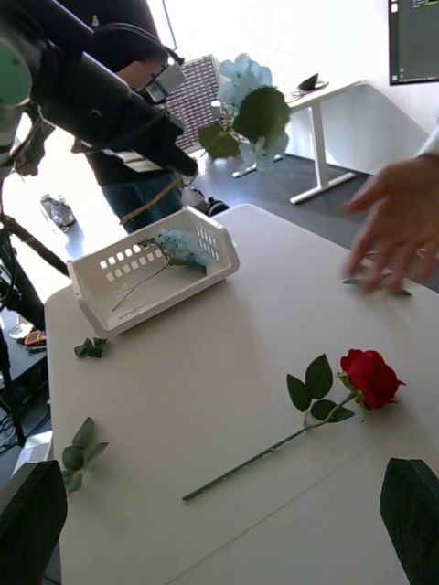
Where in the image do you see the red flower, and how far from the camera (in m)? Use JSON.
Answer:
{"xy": [371, 377], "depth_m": 0.485}

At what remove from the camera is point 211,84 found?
4199 millimetres

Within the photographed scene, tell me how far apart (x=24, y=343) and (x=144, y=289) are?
1.41 metres

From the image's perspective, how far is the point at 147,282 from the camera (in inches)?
37.67

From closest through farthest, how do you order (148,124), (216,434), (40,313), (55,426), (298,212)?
(148,124), (216,434), (55,426), (40,313), (298,212)

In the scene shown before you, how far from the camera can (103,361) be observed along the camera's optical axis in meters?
0.76

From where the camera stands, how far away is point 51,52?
1.188 feet

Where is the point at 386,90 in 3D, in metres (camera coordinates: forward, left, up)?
(2.354, -1.135, 1.345)

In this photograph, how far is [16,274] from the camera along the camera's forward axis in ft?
3.71

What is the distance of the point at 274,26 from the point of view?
2996mm

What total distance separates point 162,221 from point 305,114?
2822 millimetres

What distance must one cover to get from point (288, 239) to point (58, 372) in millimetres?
645

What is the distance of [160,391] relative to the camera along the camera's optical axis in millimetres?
650

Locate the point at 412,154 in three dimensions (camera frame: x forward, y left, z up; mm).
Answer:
(2405, -1331, 946)

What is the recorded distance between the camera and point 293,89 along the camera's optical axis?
9.059ft

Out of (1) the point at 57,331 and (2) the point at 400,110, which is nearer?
(1) the point at 57,331

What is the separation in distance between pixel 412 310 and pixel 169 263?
590 millimetres

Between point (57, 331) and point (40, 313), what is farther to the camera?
point (40, 313)
